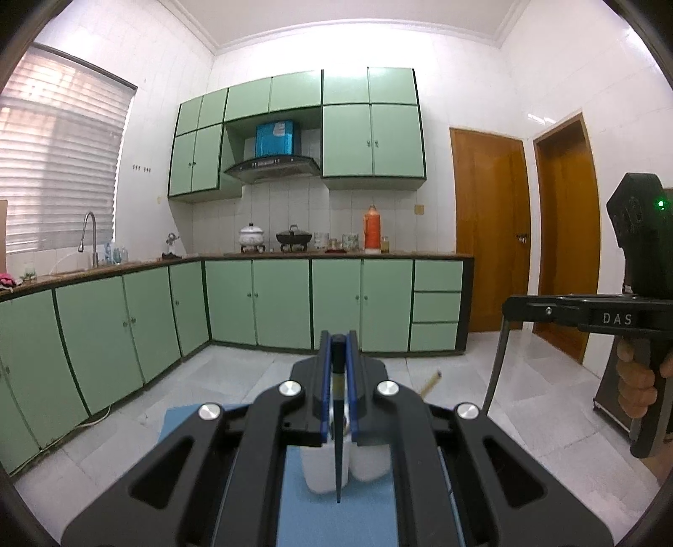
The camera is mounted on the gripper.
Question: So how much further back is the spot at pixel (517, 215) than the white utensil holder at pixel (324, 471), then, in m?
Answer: 1.84

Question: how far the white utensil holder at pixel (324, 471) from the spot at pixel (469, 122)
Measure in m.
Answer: 2.90

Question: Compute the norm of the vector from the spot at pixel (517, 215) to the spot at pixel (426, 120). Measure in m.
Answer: 1.32

